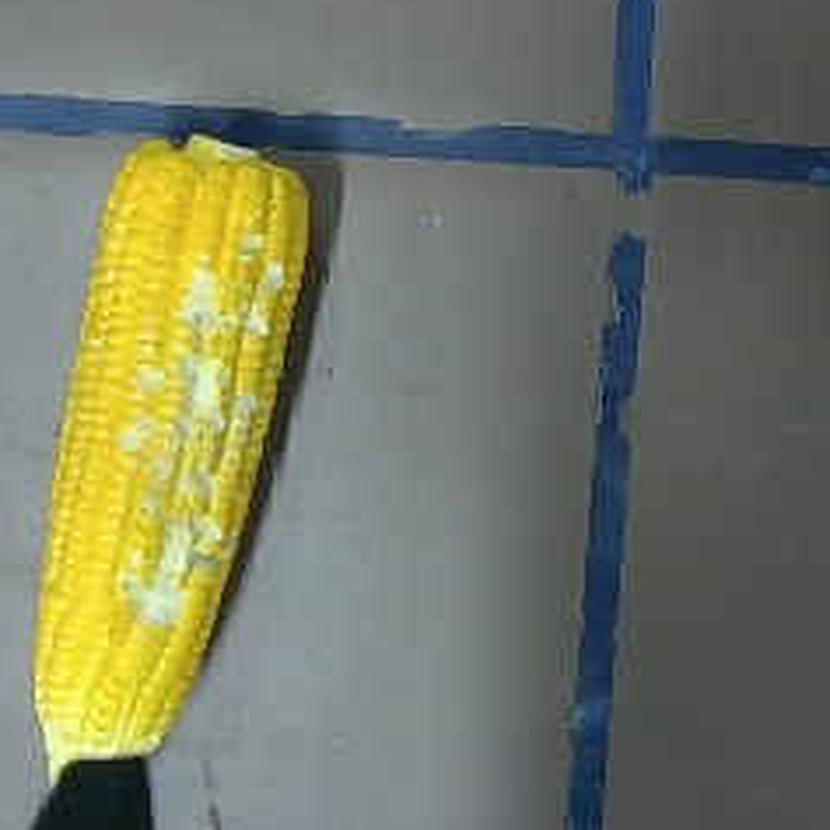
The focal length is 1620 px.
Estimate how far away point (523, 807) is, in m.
0.45
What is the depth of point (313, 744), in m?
0.45
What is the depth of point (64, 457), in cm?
40.4
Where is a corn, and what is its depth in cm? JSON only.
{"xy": [201, 250], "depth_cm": 39.2}
